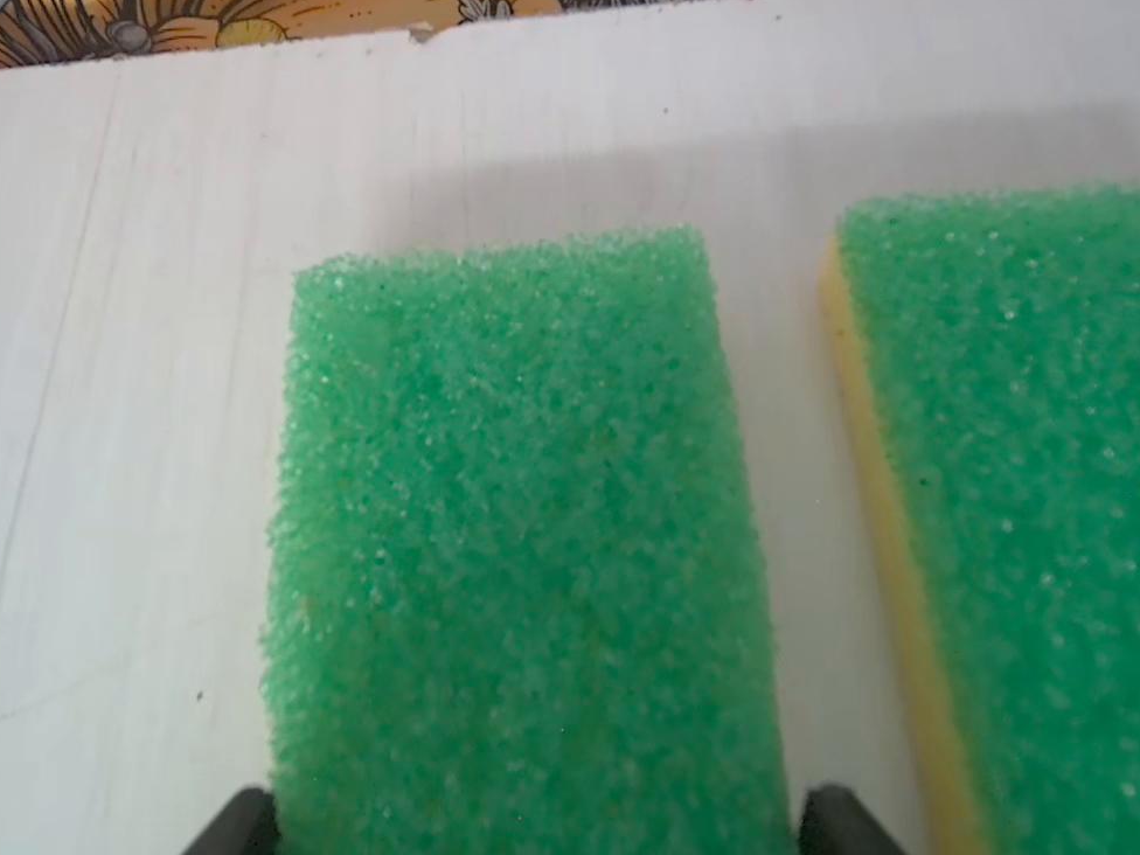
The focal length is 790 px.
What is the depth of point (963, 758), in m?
0.096
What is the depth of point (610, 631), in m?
0.099
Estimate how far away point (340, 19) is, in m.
0.293
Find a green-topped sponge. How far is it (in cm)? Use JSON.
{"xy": [508, 514], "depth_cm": 10.6}
